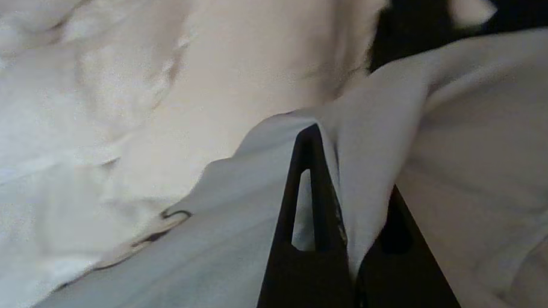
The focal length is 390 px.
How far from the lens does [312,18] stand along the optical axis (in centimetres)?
75.6

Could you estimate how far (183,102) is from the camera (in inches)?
28.23

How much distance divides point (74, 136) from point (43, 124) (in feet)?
0.292

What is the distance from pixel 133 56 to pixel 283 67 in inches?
13.80

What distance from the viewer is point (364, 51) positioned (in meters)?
0.850

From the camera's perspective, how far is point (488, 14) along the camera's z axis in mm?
693

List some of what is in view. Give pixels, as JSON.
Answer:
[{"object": "penguin pillow", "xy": [161, 283]}]

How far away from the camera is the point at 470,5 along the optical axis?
722 millimetres

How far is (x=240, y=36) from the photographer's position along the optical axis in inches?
28.99

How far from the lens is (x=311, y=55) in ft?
2.360

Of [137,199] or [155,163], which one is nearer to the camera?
[155,163]

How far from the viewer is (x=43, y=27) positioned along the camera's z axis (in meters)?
1.286

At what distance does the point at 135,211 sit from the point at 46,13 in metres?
0.857

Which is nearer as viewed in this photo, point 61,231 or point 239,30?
point 239,30

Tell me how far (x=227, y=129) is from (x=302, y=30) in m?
0.239

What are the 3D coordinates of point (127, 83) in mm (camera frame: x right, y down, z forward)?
(-300, -146, 827)

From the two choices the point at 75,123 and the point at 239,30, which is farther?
the point at 75,123

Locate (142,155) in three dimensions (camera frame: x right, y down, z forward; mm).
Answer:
(-241, 3, 741)
